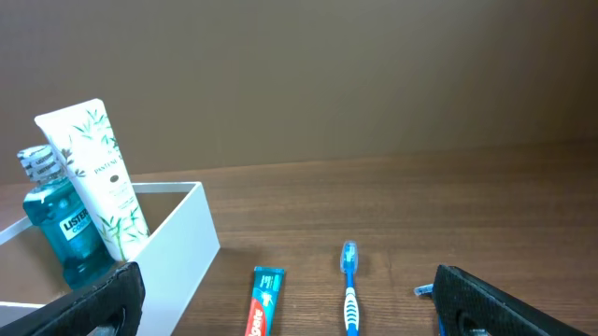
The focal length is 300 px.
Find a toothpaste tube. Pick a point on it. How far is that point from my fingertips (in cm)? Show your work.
Where the fingertips would meet: at (295, 278), depth ~ 9.5 cm
Toothpaste tube: at (268, 275), depth ~ 33.6 cm
Ahead = object depth - fingertip depth = 33.6 - 9.5 = 24.1 cm
Right of the fingertips ~ -3.0 cm
Down from the fingertips ~ 8.6 cm
Total distance = sqrt(ahead**2 + right**2 + down**2) = sqrt(24.1**2 + (-3.0)**2 + 8.6**2) = 25.8 cm
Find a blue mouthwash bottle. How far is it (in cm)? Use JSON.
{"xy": [52, 204], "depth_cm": 31.4}
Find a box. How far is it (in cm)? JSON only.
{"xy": [177, 255], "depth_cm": 30.9}
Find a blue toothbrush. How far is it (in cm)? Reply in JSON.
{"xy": [349, 247], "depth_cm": 34.4}
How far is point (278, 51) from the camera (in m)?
0.535
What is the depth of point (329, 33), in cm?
51.5
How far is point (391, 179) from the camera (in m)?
0.520
